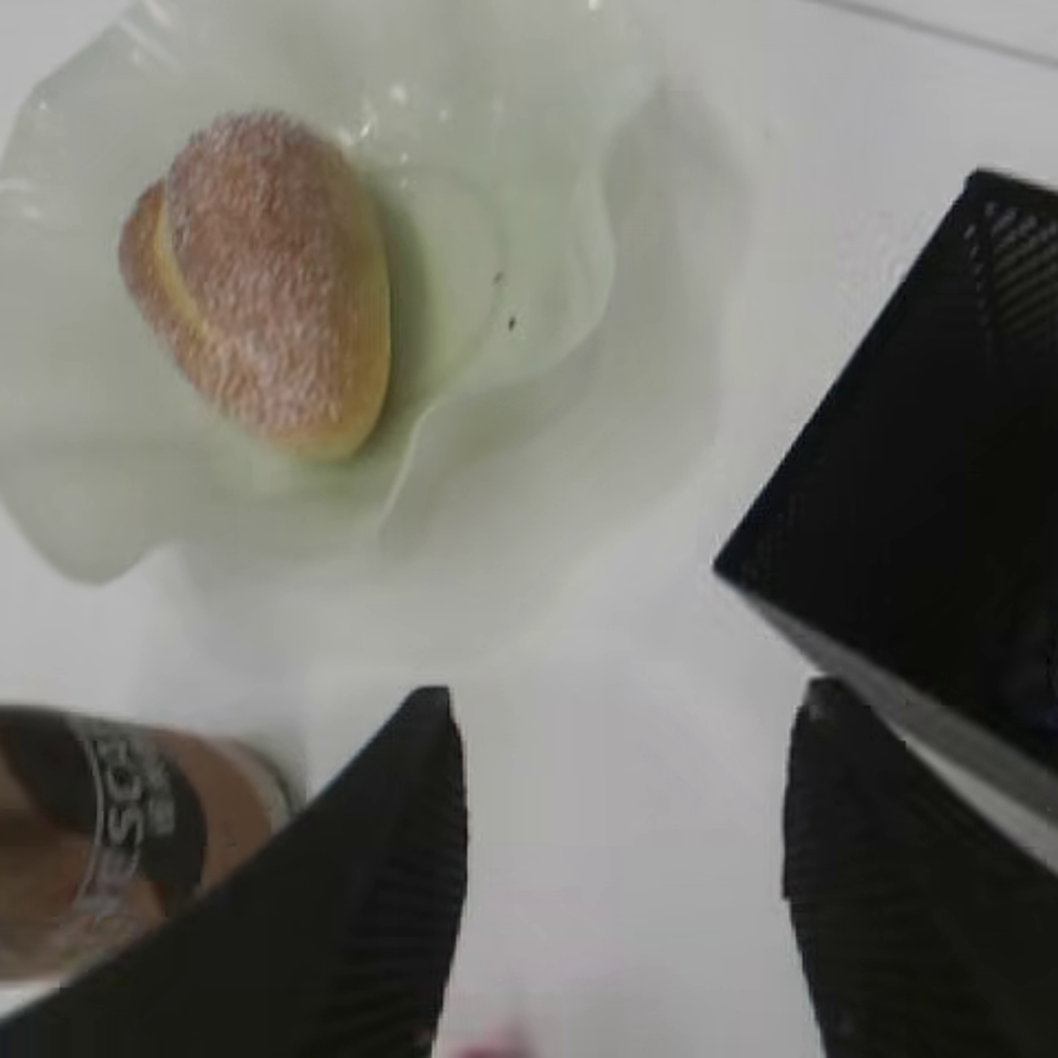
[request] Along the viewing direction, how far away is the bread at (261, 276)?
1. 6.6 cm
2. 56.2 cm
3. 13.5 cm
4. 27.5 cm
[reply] 4
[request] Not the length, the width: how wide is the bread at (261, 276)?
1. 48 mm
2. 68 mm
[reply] 2
